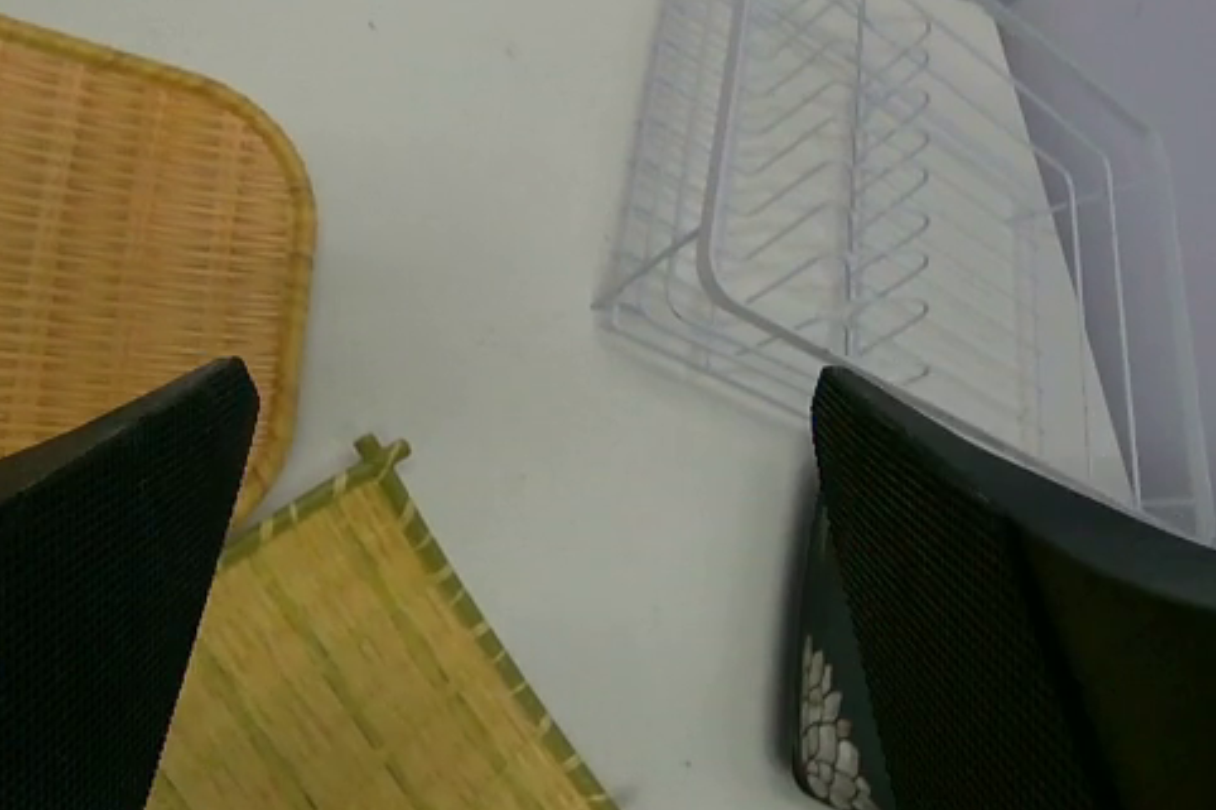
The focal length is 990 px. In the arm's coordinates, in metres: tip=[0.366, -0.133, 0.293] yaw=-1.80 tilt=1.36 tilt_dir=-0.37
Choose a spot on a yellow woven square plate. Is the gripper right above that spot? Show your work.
Yellow woven square plate: at (354, 722)
Spot straight below the gripper: (142, 573)
Error right in the picture ~ 0.089 m
Error up in the picture ~ -0.049 m
Picture right, in the arm's axes = (cos(yaw), sin(yaw)) = (cos(-1.80), sin(-1.80)) = (-0.227, -0.974)
Picture up, in the arm's axes = (-sin(yaw), cos(yaw)) = (0.974, -0.227)
Move = error right * picture right + error up * picture up = 0.089 * (-0.227, -0.974) + (-0.049) * (0.974, -0.227) = (-0.068, -0.076) m
Target = tip + move = (0.366, -0.133) + (-0.068, -0.076) = (0.298, -0.209) m
Distance to move = sqrt((-0.068)**2 + (-0.076)**2) = 0.102 m
Lined up (within 0.02 m)? 0.102 >= 0.02, so no
